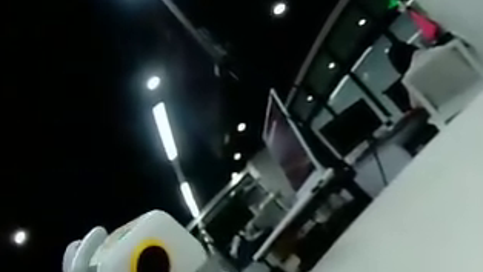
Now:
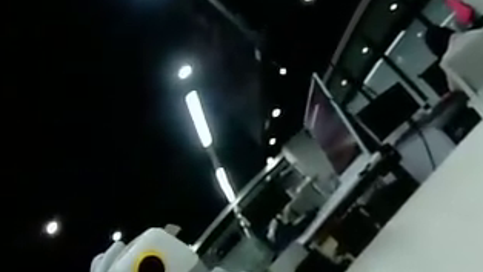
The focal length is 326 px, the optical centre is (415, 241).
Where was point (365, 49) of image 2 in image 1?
[331, 65]
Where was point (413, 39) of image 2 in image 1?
[379, 55]
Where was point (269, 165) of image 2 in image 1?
[234, 180]
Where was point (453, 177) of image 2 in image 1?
[408, 189]
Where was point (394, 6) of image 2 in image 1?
[362, 22]
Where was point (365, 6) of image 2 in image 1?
[333, 21]
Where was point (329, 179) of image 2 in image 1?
[291, 195]
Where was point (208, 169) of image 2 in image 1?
[173, 183]
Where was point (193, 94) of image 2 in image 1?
[160, 106]
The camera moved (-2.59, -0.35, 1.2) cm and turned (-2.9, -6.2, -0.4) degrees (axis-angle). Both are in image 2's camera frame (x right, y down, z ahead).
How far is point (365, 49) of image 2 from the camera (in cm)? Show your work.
In image 1: (331, 65)
Lens distortion: too large to triangulate
Depth by eye ≈ 348.0 cm
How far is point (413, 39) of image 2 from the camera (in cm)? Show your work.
In image 1: (379, 55)
Lens distortion: too large to triangulate
Depth by eye ≈ 315.7 cm
